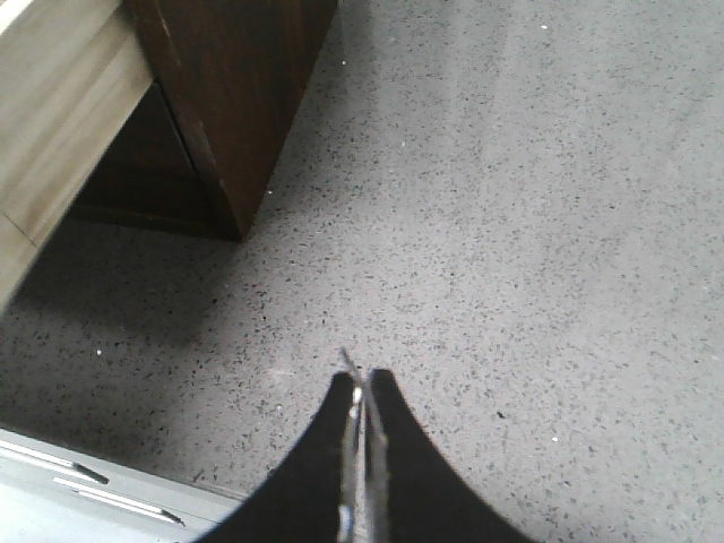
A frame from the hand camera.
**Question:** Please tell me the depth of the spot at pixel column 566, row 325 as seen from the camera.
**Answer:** ~29.5 centimetres

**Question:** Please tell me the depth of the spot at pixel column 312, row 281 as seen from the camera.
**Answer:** ~31.6 centimetres

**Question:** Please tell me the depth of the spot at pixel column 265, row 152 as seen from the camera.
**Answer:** ~33.9 centimetres

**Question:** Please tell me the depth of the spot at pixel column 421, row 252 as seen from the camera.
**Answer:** ~32.4 centimetres

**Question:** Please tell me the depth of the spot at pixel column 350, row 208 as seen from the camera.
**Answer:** ~34.4 centimetres

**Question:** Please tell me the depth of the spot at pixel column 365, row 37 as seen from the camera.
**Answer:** ~43.9 centimetres

